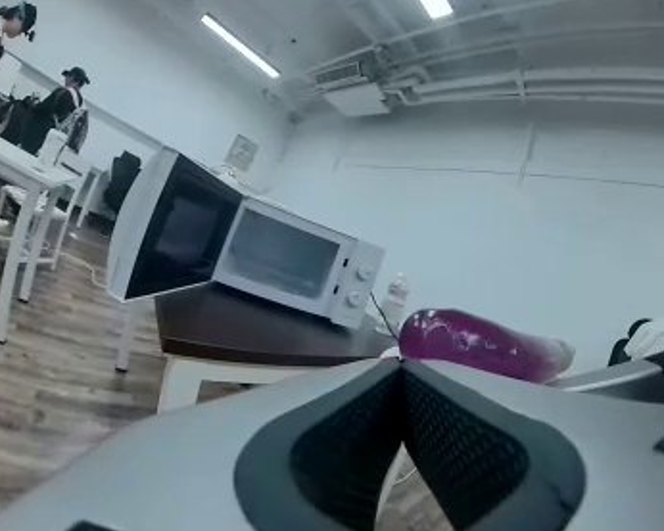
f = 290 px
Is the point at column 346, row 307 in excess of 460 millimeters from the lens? yep
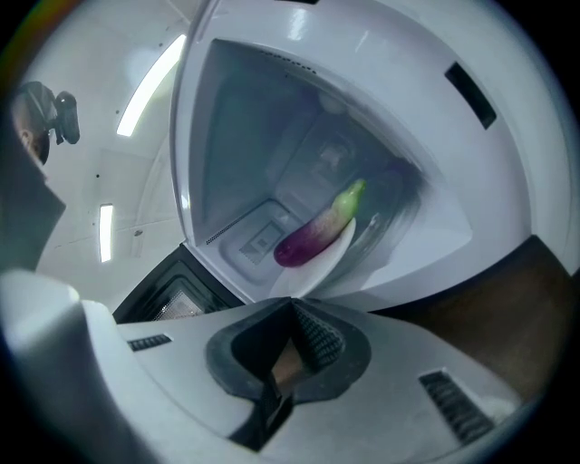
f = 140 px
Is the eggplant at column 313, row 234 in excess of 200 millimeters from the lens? nope
